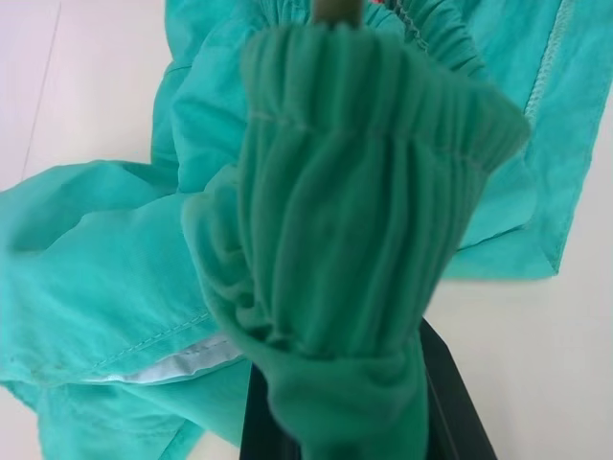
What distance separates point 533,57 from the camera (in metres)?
0.134

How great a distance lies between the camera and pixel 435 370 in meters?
0.066

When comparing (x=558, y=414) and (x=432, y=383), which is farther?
(x=558, y=414)

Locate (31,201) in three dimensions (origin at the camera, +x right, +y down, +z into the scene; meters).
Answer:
(-0.113, -0.013, 0.155)

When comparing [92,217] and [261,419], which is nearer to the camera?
[261,419]

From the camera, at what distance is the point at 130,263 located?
117mm

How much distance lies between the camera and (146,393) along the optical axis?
0.431 ft

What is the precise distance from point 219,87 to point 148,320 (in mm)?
76

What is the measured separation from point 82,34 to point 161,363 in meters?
0.245

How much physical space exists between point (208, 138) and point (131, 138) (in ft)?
0.395

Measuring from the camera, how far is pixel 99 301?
0.399 ft

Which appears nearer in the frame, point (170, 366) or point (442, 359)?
point (442, 359)

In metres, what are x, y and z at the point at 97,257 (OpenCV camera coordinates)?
(-0.067, 0.008, 0.120)

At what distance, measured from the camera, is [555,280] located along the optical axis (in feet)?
0.443

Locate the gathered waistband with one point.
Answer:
[364,193]

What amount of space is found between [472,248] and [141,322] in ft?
0.367

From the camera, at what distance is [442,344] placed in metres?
0.073

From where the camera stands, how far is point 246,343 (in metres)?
0.061
